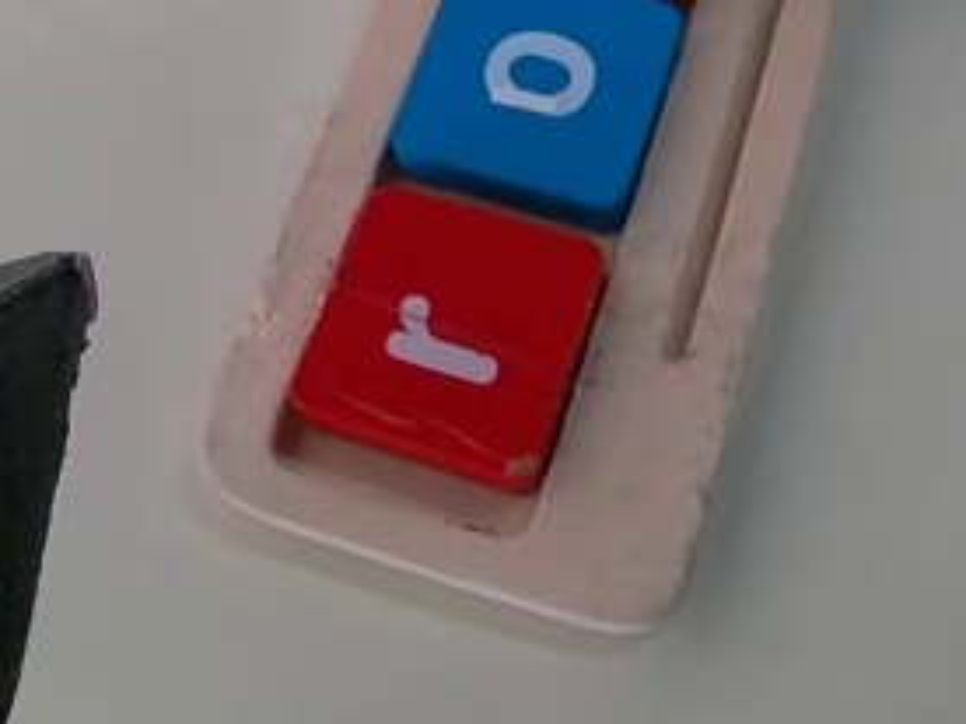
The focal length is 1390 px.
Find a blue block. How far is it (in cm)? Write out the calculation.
Location: (540, 75)
Opposite edges: (421, 57), (653, 124)
Span in pixels = √((653 − 421)² + (124 − 57)²) = 241 px
Physical span ≈ 3.1 cm
Depth = focal length × physical span / span in pixels = 1390 × 3.1 / 241 = 17.9 cm
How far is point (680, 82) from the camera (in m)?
0.180
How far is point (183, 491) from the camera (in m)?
0.167
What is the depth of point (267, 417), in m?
0.166
